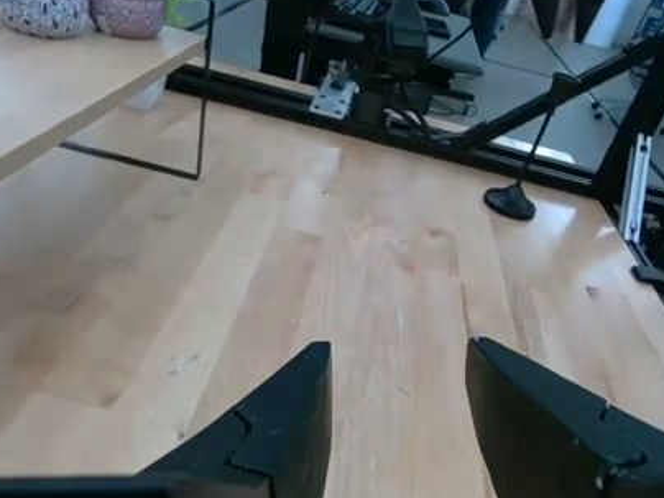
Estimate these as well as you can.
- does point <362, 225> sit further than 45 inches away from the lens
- No
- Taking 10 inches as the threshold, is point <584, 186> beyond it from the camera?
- Yes
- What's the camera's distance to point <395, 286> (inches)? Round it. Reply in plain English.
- In this image, the depth of point <395, 286> is roughly 19 inches.
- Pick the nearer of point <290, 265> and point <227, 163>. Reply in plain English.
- Comparing point <290, 265> with point <227, 163>, the nearer to the camera is point <290, 265>.
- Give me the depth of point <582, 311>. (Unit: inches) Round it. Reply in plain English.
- The camera is separated from point <582, 311> by 20 inches.
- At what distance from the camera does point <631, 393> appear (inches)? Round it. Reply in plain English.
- The depth of point <631, 393> is 17 inches.
